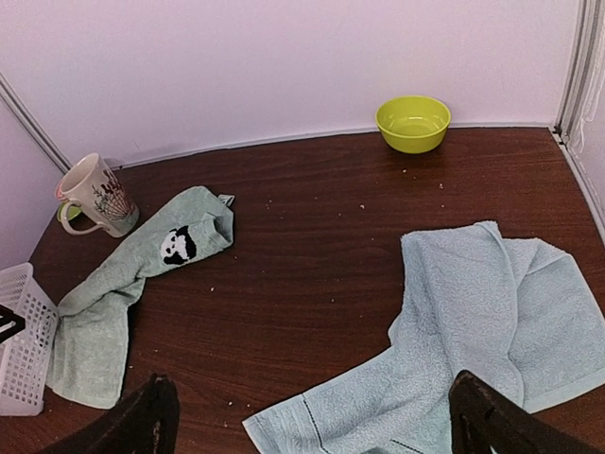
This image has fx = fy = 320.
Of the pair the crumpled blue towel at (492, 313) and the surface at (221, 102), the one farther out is the surface at (221, 102).
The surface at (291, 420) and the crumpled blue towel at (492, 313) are 21.9 cm apart.
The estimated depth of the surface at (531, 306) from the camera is 27.2 cm.
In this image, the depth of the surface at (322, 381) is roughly 29.7 cm.
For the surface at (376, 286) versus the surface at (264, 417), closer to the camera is the surface at (264, 417).
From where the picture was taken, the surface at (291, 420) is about 27.5 cm away.
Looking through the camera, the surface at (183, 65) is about 48.3 cm away.
